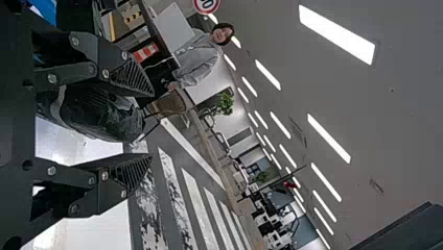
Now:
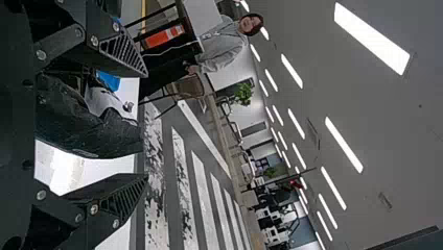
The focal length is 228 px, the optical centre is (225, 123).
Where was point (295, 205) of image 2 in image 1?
[292, 206]
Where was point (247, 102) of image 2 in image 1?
[229, 111]
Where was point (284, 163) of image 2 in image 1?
[275, 165]
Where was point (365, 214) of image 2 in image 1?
[360, 202]
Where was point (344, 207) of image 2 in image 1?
[339, 200]
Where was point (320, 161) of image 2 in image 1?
[309, 158]
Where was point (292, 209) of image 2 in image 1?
[289, 210]
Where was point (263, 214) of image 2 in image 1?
[262, 219]
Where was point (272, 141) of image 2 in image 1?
[259, 145]
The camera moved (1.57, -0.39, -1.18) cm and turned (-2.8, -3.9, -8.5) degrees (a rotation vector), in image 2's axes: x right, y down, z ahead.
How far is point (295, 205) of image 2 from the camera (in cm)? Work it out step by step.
Match in image 1: (292, 206)
Lens distortion: small
Corrected for the turn = (292, 206) rotated by (2.8, 3.9, 8.5) degrees = (295, 205)
Disparity in x = 295 - 295 = 0 px, too small to triangulate
Depth by eye ≈ 982.4 cm
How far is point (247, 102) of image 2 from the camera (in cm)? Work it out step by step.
Match in image 1: (229, 111)
Lens distortion: small
Corrected for the turn = (229, 111) rotated by (2.8, 3.9, 8.5) degrees = (247, 102)
Disparity in x = 247 - 247 = 0 px, too small to triangulate
Depth by eye ≈ 919.9 cm
